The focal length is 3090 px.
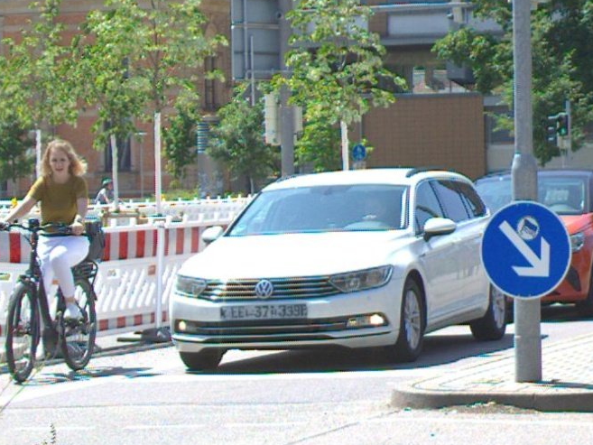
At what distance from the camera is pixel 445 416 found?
18.5 m

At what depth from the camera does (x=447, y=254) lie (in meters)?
23.7

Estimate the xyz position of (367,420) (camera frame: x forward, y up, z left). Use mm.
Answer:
(18255, -1161, -423)

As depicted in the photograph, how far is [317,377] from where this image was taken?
22.3m

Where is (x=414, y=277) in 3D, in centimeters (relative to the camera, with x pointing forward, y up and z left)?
(2297, -41, -88)

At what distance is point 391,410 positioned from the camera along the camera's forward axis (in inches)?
749

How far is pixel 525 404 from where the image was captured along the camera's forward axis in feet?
59.8

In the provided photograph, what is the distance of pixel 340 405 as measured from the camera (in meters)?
19.9

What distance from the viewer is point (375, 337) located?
74.3ft

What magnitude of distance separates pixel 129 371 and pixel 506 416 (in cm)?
633

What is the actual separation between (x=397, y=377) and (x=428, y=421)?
13.1ft

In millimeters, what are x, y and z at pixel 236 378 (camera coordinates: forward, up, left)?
(22690, -1136, 438)

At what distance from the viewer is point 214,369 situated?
23870 mm

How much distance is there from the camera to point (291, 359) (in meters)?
24.8
